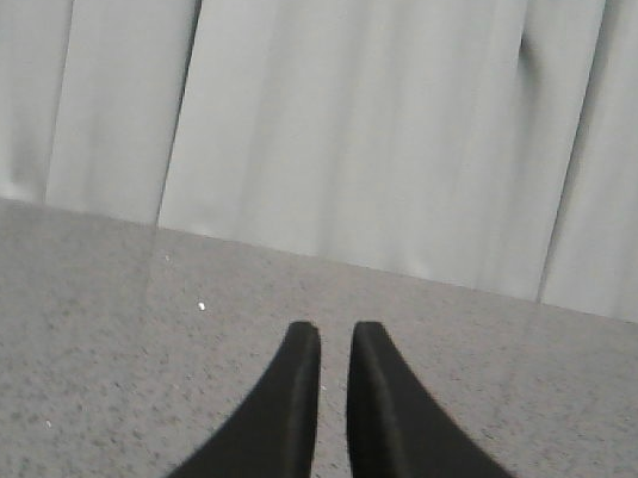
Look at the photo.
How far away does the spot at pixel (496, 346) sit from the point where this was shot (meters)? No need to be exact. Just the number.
0.52
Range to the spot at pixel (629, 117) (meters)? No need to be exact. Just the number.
0.63
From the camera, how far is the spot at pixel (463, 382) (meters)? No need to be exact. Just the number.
0.44
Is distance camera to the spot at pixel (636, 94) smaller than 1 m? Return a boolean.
True
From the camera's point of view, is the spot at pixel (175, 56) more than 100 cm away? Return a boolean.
False
